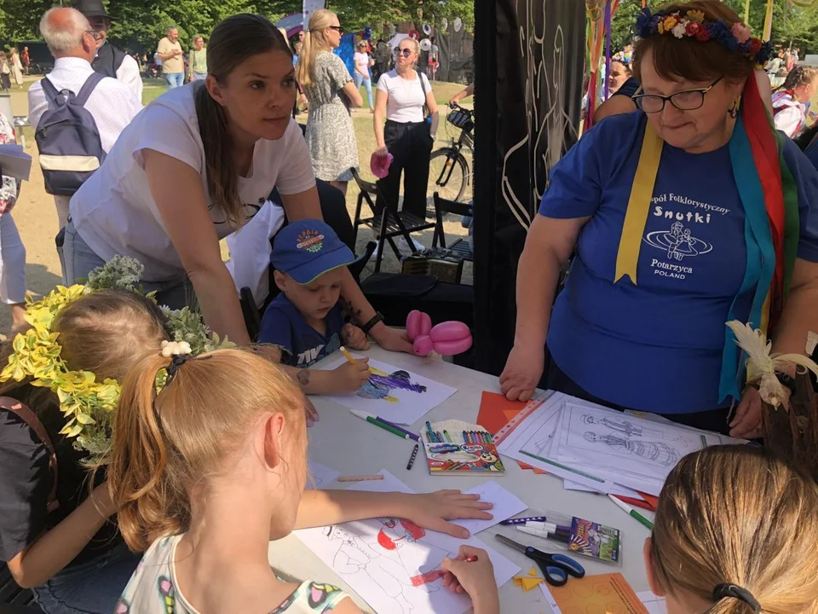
Of the blue backpack and the eyeglasses, the camera is farther from the blue backpack.
Lengthwise, the floral wreath headband near (703, 32) comes in at around 23 centimeters.
The actual length of the blue backpack is close to 34 centimeters.
The span of the eyeglasses along its longest direction is 15 centimeters.
Of the yellow ribbon on shoulder and the scissors, the one sitting further away is the yellow ribbon on shoulder.
The camera's distance to the floral wreath headband near (703, 32) comes out to 166 centimeters.
